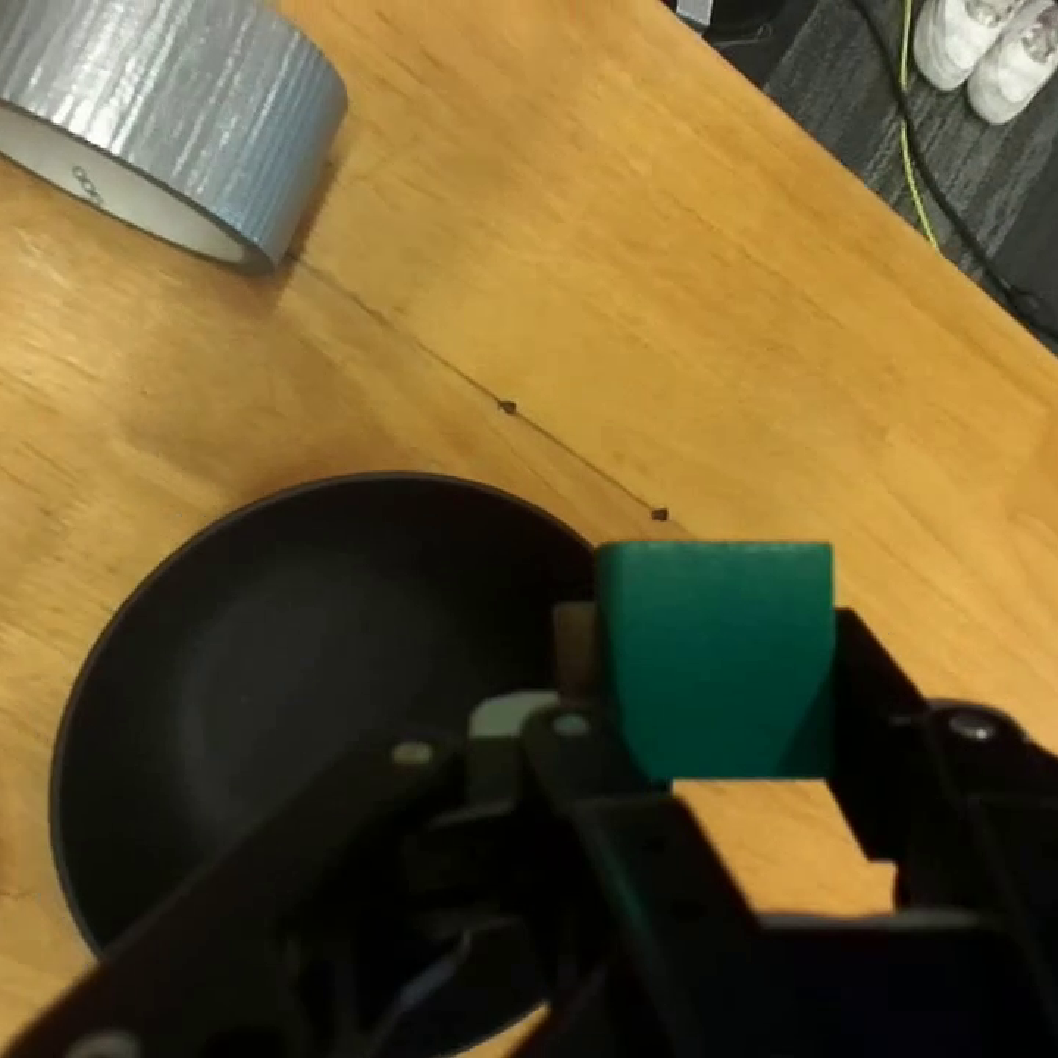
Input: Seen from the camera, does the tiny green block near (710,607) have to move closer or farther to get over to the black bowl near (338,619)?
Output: farther
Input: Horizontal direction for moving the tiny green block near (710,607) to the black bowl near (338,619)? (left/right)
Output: left
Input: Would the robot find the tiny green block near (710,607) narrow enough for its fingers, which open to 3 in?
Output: yes
